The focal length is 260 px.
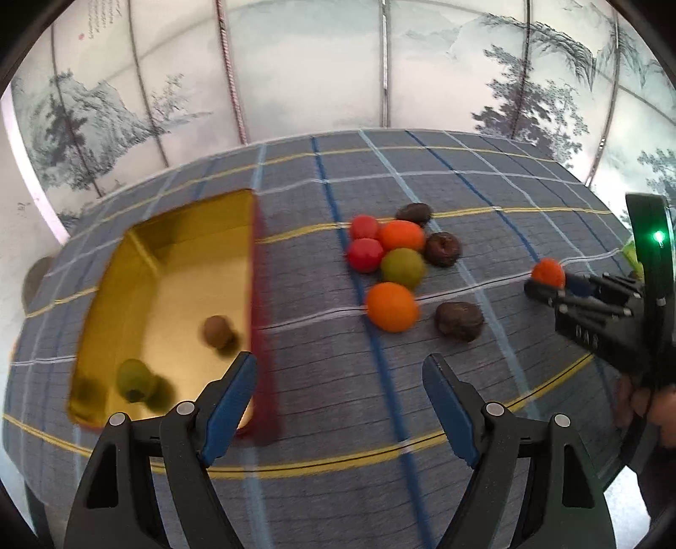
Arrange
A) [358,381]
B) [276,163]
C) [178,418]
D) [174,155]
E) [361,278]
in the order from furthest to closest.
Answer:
[174,155]
[276,163]
[361,278]
[358,381]
[178,418]

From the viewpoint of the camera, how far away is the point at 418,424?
0.146 meters

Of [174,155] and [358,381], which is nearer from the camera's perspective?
[358,381]

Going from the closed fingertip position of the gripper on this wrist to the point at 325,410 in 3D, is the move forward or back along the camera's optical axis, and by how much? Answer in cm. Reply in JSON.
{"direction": "forward", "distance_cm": 2.5}

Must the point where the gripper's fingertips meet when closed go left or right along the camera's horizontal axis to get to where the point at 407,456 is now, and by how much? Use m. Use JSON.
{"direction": "right", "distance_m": 0.043}

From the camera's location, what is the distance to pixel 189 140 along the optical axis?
784mm

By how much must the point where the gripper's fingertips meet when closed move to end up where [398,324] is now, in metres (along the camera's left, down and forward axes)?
(-0.041, -0.008, 0.042)

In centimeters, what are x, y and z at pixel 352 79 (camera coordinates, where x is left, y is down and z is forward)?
(-4.4, -65.8, 63.6)

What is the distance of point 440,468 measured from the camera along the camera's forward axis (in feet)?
0.409

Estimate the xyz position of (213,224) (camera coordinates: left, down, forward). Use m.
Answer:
(0.145, -0.070, 0.269)

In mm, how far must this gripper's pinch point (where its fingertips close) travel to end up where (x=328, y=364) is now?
51

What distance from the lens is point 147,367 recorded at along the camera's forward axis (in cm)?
15.4

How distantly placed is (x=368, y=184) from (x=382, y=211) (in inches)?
2.60

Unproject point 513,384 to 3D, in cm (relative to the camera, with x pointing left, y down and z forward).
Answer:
(-13.2, 7.5, 15.3)

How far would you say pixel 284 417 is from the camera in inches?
6.02

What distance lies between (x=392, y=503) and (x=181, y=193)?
0.497m

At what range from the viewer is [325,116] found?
28.77 inches

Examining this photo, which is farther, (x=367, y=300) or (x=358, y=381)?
(x=367, y=300)

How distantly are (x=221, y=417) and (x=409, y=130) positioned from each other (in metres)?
0.605

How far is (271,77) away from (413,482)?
0.940 metres

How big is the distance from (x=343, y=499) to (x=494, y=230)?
0.301 meters

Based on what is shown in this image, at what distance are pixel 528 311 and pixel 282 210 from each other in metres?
0.290

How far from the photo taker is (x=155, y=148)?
816mm

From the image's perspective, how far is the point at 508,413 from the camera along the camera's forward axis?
2.51 inches

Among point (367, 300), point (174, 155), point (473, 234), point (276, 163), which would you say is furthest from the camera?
point (174, 155)

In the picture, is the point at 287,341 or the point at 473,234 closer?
the point at 287,341

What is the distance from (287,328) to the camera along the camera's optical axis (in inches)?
7.78
